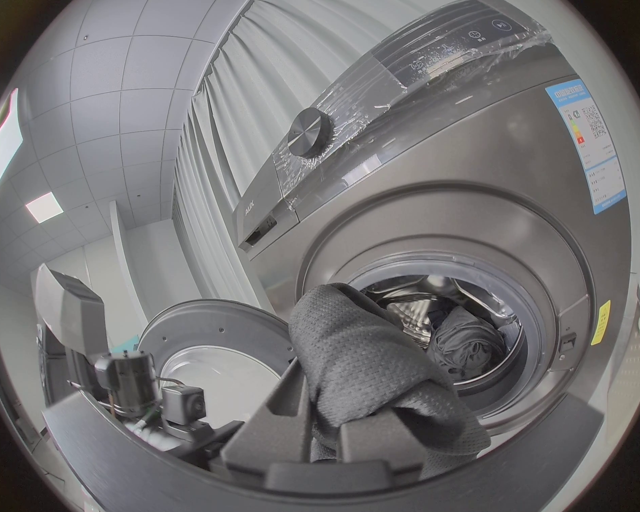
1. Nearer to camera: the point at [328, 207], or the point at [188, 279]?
The point at [328, 207]
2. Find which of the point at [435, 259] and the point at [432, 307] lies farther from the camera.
The point at [432, 307]
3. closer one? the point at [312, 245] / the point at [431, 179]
The point at [431, 179]
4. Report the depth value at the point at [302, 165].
About 20.1 cm
